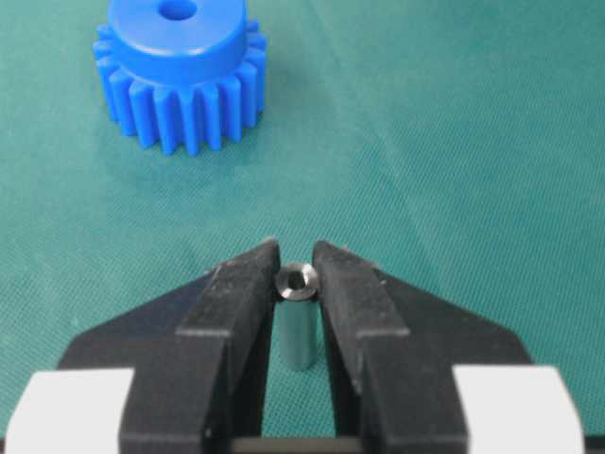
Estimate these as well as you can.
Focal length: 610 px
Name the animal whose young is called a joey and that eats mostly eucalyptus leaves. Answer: Koala
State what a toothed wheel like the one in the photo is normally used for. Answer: Transmitting rotation between machine parts
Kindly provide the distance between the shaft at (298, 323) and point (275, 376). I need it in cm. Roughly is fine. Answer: It comes to 5 centimeters.
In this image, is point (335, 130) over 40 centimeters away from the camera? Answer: no
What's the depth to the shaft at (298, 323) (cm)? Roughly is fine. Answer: Looks like 15 centimeters.
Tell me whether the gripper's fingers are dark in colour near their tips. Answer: Yes, the fingers are black near their tips.
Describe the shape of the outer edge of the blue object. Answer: Its lower rim is ringed with evenly spaced teeth.
